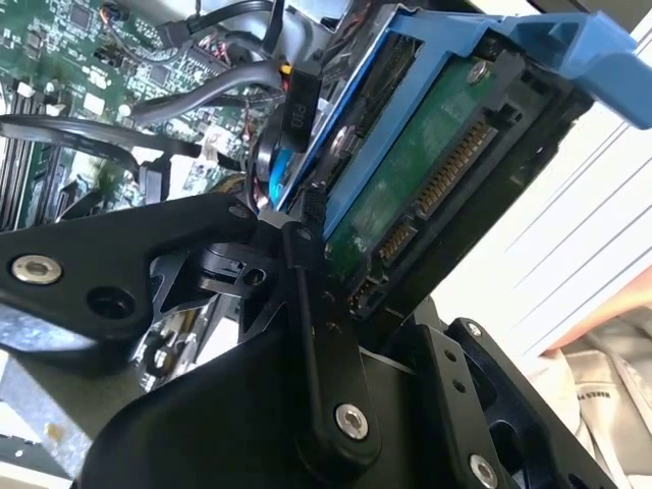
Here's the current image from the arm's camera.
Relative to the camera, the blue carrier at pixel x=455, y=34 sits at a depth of 104 millimeters.
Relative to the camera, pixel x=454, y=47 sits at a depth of 102 millimeters.
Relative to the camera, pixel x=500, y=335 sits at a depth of 442 millimeters.
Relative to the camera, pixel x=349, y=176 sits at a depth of 137 millimeters.
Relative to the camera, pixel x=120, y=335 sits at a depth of 62 millimeters.
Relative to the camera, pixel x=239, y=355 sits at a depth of 74 millimeters.
